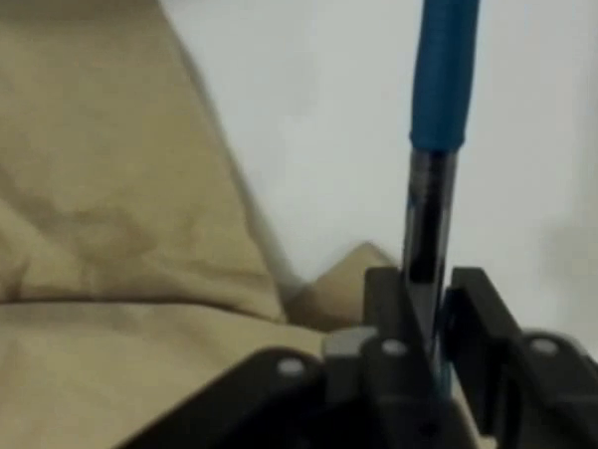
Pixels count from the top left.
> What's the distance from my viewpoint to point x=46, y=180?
Maybe 23.6cm.
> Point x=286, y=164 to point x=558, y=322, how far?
Just about 11.1cm.
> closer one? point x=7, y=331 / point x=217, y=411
The nearer one is point x=217, y=411.
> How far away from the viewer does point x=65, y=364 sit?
The depth is 26.2cm.
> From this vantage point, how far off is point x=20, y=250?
Approximately 25.0cm.
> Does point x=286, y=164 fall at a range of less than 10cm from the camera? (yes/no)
no
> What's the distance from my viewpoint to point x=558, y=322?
25.6cm.
